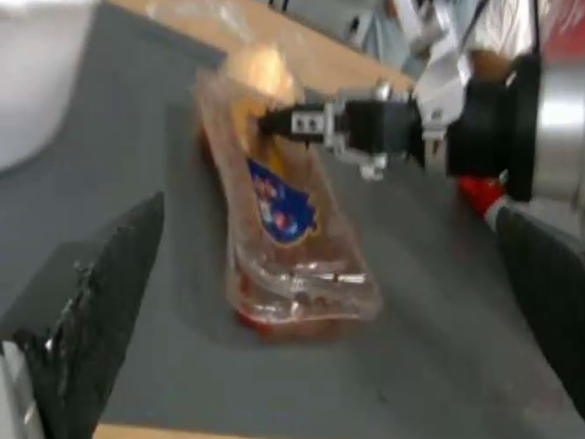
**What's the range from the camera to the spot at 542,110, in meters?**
0.24

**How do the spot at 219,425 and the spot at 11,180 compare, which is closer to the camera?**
spot at 219,425

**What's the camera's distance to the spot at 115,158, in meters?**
0.29

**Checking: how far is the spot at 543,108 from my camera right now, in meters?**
0.24

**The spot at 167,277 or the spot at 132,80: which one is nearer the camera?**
spot at 167,277

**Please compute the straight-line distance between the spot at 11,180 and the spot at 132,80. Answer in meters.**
0.15

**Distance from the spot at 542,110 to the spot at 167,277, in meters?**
0.23

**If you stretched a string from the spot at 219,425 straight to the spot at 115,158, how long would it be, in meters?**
0.16

